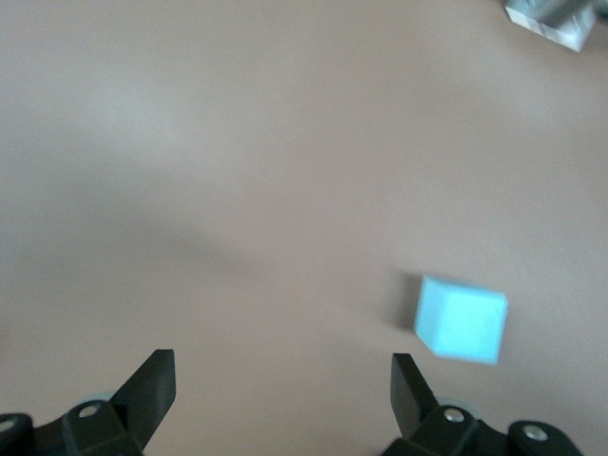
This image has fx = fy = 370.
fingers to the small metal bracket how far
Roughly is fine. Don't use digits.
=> seventeen inches
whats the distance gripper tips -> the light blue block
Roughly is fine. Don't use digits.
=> nine inches
